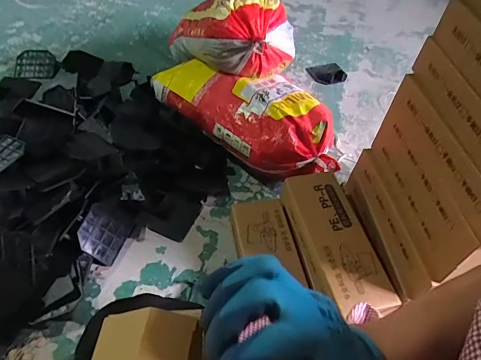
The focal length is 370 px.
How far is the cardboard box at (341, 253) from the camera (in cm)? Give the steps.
Endpoints: (310, 174), (383, 315)
Real span ≈ 35.6 cm
Span in pixels = √((383 - 310)² + (315 - 174)²) = 159 px
Depth = focal length · real span / span in pixels = 370 · 35.6 / 159 = 82.8 cm
